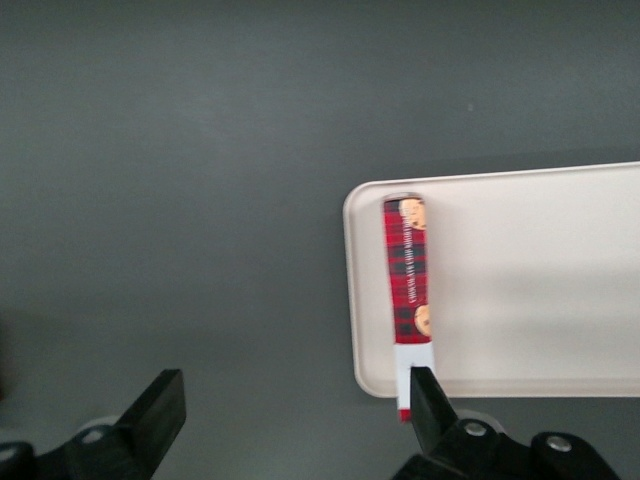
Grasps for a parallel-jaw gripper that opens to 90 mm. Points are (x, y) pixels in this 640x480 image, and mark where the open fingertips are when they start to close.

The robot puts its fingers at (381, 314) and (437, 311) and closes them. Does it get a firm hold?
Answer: Yes

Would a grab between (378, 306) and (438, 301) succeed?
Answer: Yes

